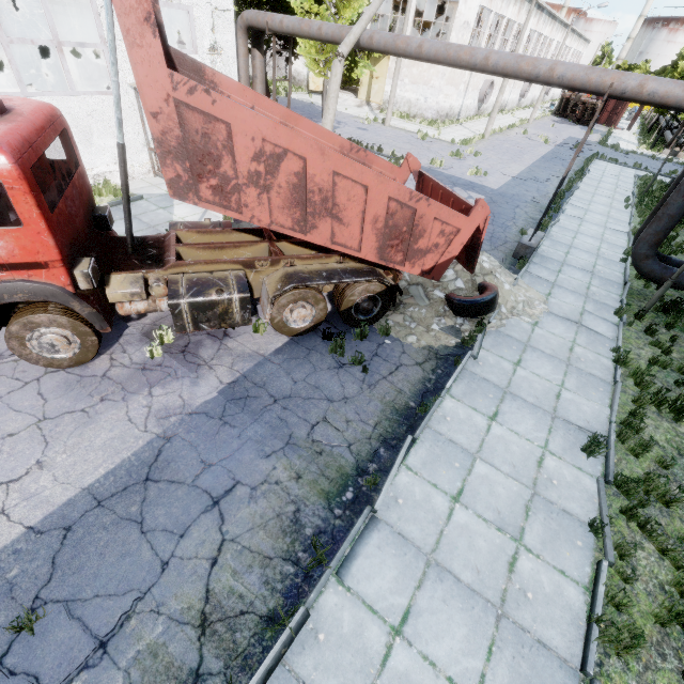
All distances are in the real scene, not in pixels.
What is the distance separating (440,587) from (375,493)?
4.73ft

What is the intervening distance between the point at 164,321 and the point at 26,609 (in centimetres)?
519

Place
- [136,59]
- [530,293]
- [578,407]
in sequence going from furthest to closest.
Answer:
[530,293] > [578,407] > [136,59]

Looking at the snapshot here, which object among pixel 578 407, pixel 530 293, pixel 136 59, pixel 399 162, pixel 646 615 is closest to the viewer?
pixel 136 59

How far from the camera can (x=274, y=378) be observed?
22.3ft

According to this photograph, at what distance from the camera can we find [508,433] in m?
6.55

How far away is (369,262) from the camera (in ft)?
25.4

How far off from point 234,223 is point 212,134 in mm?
7221

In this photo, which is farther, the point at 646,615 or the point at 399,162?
the point at 399,162

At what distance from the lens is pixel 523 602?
454 centimetres

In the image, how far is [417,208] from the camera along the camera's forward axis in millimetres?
6301

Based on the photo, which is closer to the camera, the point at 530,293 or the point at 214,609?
the point at 214,609

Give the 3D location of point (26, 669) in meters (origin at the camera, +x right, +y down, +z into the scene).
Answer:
(-3.27, 3.39, 3.54)

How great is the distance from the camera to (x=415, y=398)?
691 cm

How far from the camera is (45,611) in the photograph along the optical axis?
3.78m

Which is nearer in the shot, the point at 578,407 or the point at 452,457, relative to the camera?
the point at 452,457

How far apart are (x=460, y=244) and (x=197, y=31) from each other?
13.3 metres

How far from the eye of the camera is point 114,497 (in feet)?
15.9

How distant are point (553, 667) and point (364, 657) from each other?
228 cm

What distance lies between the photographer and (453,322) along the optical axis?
29.0 ft

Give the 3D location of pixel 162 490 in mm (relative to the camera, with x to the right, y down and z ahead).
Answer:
(-2619, 2166, 5004)

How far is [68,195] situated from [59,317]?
202 cm

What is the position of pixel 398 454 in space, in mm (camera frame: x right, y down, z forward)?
(970, 1950, 5914)
